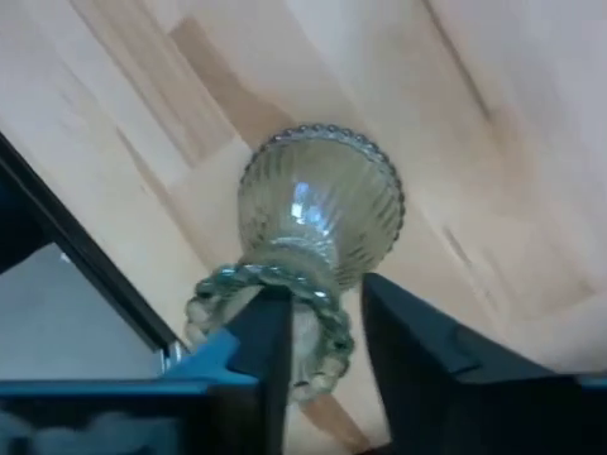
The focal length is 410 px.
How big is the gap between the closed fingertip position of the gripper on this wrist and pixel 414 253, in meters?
0.067

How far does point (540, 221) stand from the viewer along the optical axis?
14.9cm

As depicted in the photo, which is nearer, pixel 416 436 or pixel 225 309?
pixel 416 436

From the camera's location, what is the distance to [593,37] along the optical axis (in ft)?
0.408

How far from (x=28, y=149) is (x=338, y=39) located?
14.8cm

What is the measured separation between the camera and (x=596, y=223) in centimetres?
14.5

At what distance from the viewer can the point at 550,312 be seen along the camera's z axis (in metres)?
0.160

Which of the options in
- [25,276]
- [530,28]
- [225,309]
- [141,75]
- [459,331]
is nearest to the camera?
[459,331]

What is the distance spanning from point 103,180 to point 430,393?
166 millimetres

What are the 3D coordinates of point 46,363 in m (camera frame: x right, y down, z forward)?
(-0.906, 0.478, 1.412)

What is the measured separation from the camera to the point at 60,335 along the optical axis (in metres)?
1.337

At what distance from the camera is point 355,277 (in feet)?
0.484

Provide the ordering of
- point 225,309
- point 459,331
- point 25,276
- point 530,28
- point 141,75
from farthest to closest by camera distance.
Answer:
point 25,276 → point 141,75 → point 530,28 → point 225,309 → point 459,331

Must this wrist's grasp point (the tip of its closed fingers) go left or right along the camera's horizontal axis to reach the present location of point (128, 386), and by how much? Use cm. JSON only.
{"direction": "left", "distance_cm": 2.3}

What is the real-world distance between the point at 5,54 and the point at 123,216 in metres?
0.082

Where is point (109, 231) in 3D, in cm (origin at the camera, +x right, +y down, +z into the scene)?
(-9.2, 0.2, 19.2)

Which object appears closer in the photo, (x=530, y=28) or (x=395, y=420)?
(x=395, y=420)

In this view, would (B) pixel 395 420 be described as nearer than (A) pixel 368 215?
Yes

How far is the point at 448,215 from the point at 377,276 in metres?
0.067

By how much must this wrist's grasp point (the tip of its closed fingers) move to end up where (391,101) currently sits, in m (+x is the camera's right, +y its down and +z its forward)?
(0.022, -0.062, 0.034)

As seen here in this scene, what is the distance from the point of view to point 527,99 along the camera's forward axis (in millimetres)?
134

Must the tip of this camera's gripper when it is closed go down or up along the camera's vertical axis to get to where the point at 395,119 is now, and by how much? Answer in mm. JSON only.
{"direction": "up", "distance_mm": 56}

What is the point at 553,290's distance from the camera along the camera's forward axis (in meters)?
0.157

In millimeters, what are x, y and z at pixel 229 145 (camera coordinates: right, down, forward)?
(-30, -33, 164)

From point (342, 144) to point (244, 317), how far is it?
0.300 feet

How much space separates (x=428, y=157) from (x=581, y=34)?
0.058 m

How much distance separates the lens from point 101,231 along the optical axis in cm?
19.3
